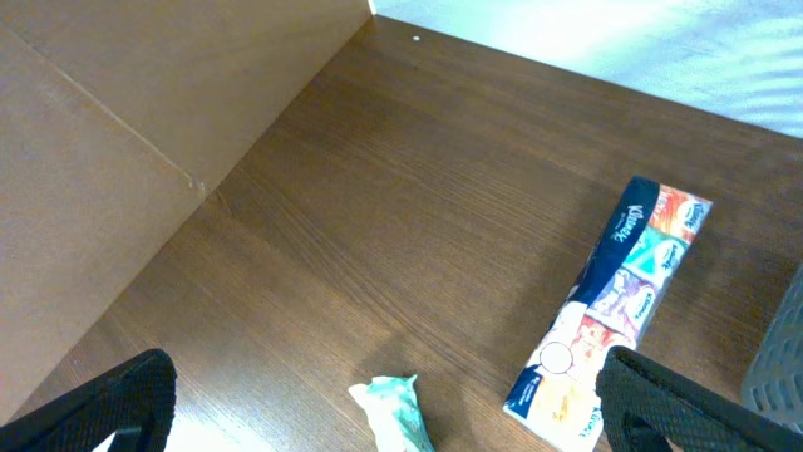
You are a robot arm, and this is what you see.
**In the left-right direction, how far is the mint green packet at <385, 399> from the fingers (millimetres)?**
left 15 millimetres

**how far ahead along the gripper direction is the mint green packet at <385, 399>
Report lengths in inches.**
7.8 inches

